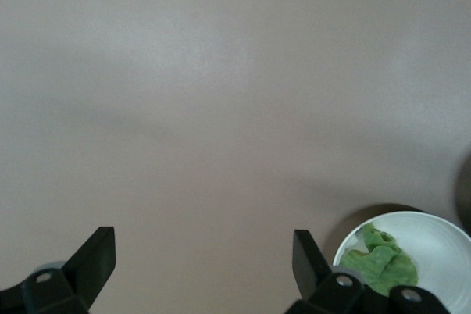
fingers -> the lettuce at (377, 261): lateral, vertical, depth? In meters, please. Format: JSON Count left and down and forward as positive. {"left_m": -0.226, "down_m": 0.144, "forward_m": 0.245}
